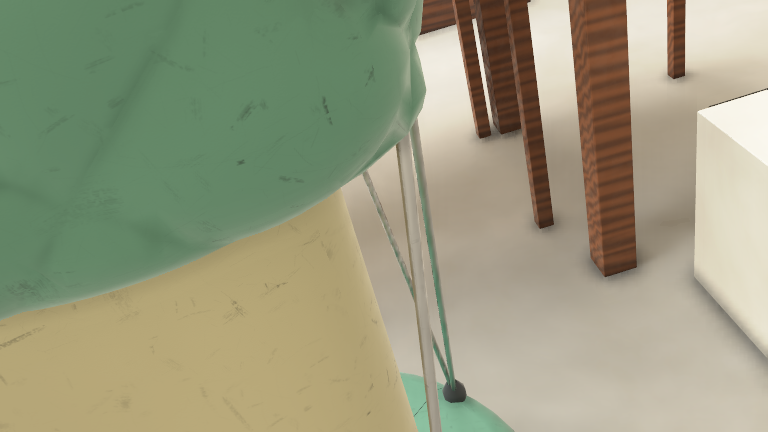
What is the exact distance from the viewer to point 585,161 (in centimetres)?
118.7

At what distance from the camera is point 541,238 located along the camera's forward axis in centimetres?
139.9

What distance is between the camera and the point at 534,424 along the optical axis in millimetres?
1068

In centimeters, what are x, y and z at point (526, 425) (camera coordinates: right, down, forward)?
(20.9, 30.7, 107.0)

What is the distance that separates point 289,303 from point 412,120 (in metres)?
0.113

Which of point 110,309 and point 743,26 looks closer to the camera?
point 110,309

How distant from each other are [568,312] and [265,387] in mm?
947

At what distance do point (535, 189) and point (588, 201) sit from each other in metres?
0.148

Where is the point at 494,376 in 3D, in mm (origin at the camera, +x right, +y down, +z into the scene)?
(175, 254, 1157)

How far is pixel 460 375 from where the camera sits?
117.4 centimetres

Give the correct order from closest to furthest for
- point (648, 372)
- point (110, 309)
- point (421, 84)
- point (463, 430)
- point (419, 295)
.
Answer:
point (421, 84), point (110, 309), point (419, 295), point (463, 430), point (648, 372)

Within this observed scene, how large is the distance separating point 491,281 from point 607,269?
205 millimetres

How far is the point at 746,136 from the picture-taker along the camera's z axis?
3.188 ft

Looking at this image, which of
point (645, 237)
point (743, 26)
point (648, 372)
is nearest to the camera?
point (648, 372)

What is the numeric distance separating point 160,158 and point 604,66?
3.059 ft

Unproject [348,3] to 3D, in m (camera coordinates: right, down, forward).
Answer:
(-0.011, -0.067, 0.230)

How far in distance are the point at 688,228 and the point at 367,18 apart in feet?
4.031

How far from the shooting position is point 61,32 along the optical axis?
19.2 cm

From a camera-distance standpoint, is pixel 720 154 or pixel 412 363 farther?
pixel 412 363

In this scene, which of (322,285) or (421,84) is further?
(322,285)

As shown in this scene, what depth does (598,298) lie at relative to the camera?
124.0 cm

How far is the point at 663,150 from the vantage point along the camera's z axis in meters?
1.536

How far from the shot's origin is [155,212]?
0.772ft
